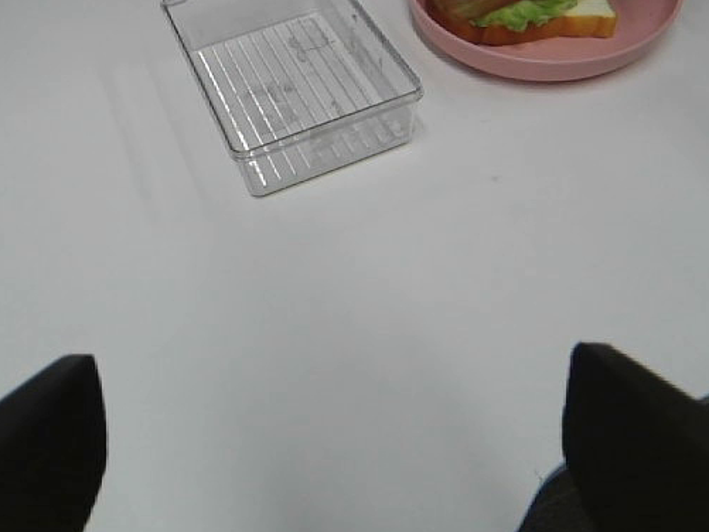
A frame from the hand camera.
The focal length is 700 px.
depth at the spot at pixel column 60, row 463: 10.3 cm
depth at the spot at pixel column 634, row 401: 10.0 cm
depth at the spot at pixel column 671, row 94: 50.1 cm
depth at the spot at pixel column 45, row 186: 48.0 cm
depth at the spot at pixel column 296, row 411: 37.9 cm
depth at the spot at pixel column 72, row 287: 43.1 cm
